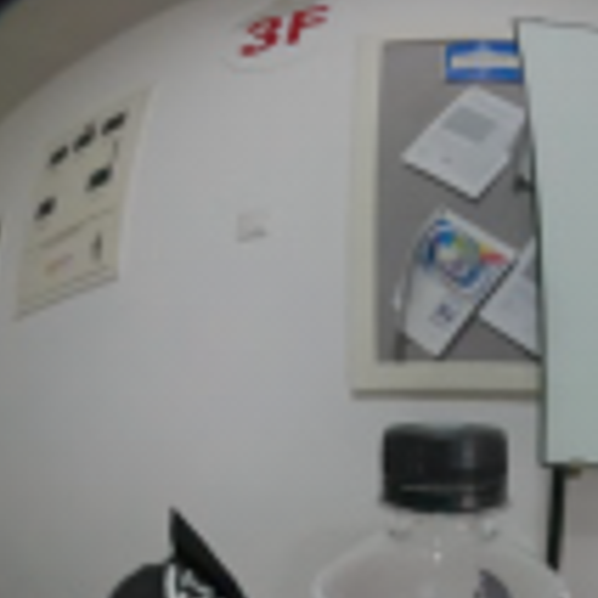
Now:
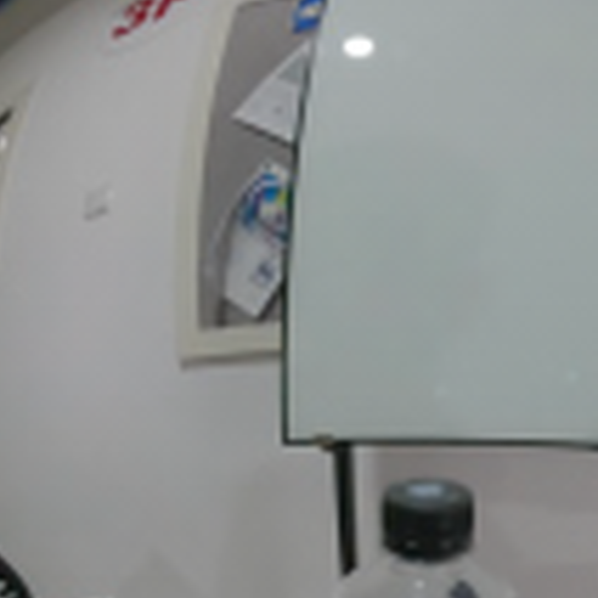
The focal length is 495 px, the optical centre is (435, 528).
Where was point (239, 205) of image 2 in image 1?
[418, 247]
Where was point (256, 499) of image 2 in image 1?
hidden
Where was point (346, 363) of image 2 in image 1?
[597, 399]
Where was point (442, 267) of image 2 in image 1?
out of view
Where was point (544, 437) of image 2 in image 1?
out of view
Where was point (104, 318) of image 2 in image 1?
[266, 342]
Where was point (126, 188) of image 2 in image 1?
[287, 214]
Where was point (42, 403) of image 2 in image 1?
[184, 421]
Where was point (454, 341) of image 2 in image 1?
out of view
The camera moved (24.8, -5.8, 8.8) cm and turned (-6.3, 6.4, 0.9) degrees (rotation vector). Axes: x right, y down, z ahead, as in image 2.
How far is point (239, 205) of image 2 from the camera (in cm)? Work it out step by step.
Match in image 1: (418, 247)
Lens distortion: too large to triangulate
Estimated depth ≈ 79.5 cm
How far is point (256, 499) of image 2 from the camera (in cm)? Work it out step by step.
Match in image 1: hidden, so can't triangulate
Estimated depth ≈ 105.7 cm
